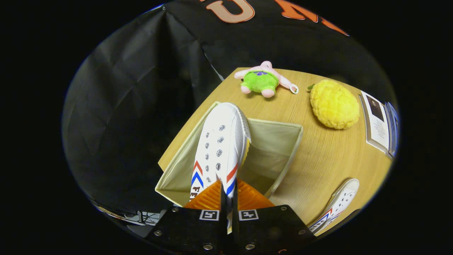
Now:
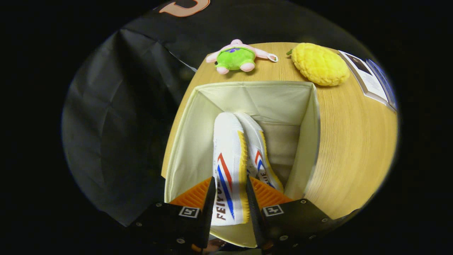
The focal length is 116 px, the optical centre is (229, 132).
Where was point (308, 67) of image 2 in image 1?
[320, 107]
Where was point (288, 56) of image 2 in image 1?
[308, 91]
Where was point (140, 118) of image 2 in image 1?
[156, 107]
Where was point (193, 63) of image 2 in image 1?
[222, 71]
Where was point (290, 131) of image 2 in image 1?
[280, 159]
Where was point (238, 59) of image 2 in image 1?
[262, 83]
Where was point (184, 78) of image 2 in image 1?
[210, 83]
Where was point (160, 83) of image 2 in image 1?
[186, 81]
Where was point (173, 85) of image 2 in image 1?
[198, 86]
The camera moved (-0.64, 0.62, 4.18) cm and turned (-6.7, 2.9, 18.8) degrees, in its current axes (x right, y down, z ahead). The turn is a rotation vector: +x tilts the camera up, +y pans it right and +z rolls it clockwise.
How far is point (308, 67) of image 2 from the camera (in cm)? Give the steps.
Match in image 1: (320, 107)
Lens distortion: too large to triangulate
Estimated depth ≈ 20.1 cm
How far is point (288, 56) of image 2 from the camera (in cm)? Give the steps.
Match in image 1: (308, 91)
Lens distortion: too large to triangulate
Estimated depth ≈ 31.7 cm
